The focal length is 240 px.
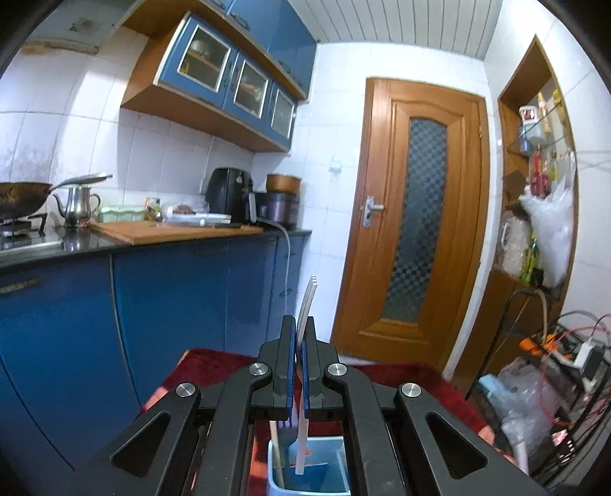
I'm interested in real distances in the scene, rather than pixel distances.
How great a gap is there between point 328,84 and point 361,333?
1.76 metres

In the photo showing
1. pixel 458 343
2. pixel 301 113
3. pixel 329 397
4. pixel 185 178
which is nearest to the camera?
pixel 329 397

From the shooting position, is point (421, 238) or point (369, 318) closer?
point (421, 238)

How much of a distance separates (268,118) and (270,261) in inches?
32.48

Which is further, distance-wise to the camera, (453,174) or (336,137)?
(336,137)

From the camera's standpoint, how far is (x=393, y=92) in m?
1.14

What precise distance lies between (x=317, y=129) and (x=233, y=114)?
2.291ft

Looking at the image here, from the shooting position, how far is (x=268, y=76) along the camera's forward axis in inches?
41.57

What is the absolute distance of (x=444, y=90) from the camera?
1.03 metres

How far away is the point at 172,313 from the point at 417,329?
1.37m

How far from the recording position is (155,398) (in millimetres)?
270

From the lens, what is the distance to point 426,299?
1.30 m

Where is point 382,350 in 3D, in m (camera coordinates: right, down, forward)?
(0.539, 0.588, 1.408)

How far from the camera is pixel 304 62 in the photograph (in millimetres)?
1200

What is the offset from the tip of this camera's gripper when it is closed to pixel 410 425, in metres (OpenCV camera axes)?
(0.033, 0.014, -0.079)

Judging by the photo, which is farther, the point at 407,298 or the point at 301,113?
the point at 301,113

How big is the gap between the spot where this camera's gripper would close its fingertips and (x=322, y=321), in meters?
1.55

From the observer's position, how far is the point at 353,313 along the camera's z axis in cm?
143.8

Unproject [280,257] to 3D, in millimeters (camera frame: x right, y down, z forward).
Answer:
(-110, -18, 1271)

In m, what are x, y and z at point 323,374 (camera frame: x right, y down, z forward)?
(0.008, 0.041, 0.079)

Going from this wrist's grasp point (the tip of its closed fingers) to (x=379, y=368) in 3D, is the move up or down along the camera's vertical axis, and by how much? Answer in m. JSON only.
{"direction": "down", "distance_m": 0.202}

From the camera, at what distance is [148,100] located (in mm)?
642

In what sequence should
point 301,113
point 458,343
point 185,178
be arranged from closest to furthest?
point 185,178
point 458,343
point 301,113

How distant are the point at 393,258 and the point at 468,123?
105.5 centimetres

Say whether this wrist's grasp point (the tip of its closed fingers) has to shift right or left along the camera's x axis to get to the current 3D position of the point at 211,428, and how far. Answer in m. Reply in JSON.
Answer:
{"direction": "left", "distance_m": 0.025}

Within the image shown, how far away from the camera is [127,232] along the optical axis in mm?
494

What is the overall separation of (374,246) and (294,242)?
1.582ft
